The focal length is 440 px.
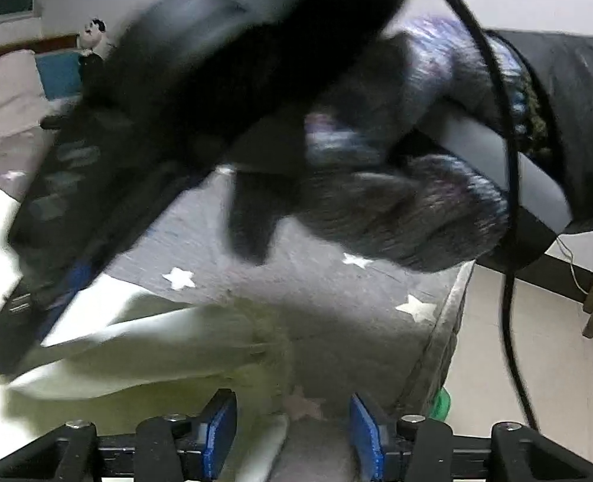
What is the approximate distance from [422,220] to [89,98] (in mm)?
84

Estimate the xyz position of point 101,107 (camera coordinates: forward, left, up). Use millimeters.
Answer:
(76, 37, 27)

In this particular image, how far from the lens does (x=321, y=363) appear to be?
0.675ft

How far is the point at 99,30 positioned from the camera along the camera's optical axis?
197.3cm

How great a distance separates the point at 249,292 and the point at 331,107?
0.551 feet

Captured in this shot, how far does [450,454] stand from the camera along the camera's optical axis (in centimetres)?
8.2

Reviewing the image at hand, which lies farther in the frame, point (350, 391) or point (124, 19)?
point (124, 19)

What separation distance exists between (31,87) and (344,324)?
78.22 inches

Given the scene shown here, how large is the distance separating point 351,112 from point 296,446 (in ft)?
0.419

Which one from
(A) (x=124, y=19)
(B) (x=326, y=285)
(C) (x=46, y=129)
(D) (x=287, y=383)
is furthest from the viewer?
(A) (x=124, y=19)

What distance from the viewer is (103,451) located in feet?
0.288

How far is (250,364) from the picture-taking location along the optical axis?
18.8 cm

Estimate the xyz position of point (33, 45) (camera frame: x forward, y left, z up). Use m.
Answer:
(1.984, 1.467, 1.159)

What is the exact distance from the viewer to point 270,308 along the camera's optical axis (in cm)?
24.0

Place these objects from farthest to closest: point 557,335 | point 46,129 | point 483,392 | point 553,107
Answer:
point 557,335 > point 483,392 > point 46,129 > point 553,107

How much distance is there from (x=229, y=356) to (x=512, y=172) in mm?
137

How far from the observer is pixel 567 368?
1.087m

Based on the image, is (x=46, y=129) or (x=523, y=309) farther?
(x=523, y=309)

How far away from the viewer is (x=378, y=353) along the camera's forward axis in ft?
0.705

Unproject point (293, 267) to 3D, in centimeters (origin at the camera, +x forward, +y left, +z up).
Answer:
(28.2, 0.2, -1.7)

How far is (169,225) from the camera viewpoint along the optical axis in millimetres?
323

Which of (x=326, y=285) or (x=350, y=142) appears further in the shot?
(x=326, y=285)

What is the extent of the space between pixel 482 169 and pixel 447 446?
2.81 inches
